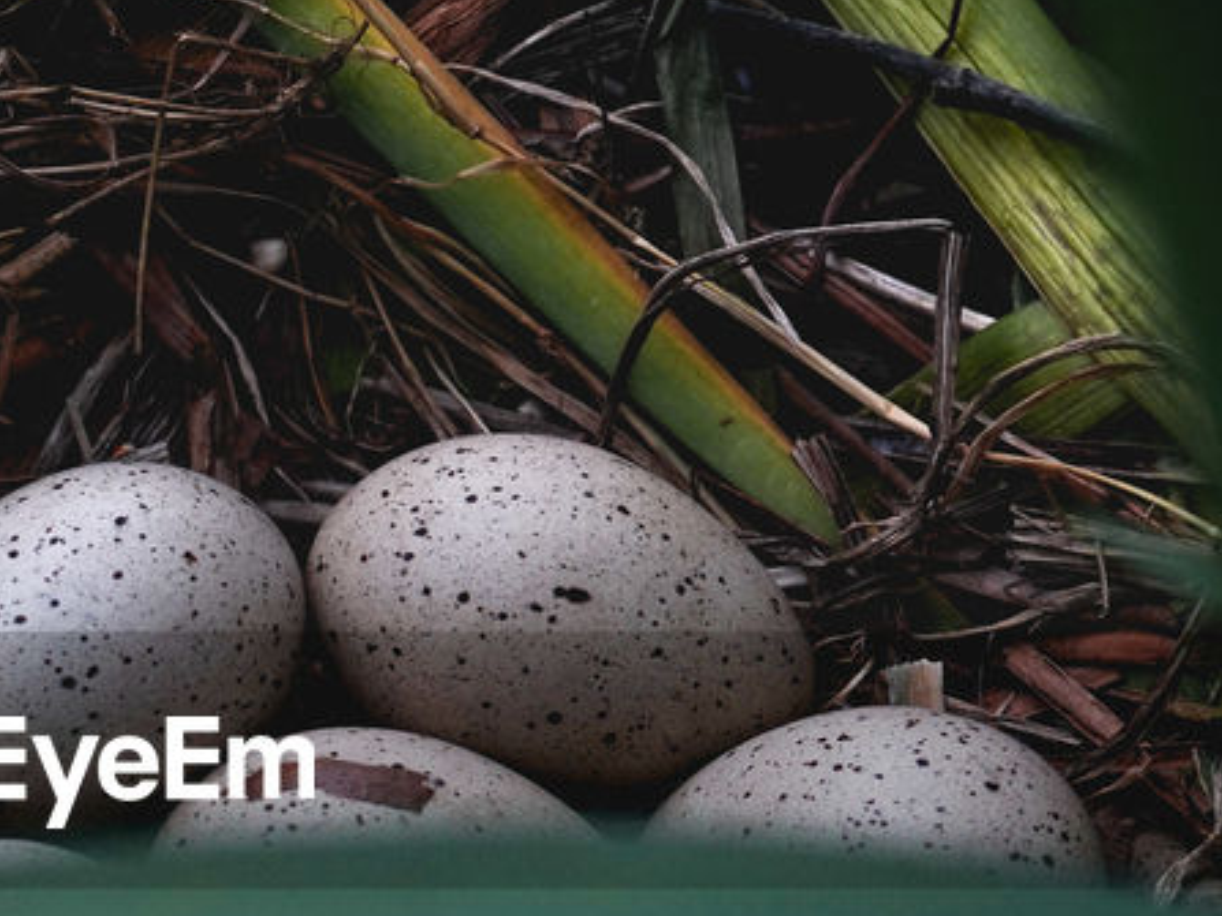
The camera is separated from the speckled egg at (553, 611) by 11.2 inches.
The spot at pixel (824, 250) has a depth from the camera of 12.4 inches.
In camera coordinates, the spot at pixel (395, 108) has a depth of 12.3 inches.
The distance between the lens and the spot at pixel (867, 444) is 12.3 inches.
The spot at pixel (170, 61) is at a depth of 12.1 inches.
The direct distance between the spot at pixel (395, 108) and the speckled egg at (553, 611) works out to 2.4 inches.
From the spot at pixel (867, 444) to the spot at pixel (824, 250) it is 0.9 inches.
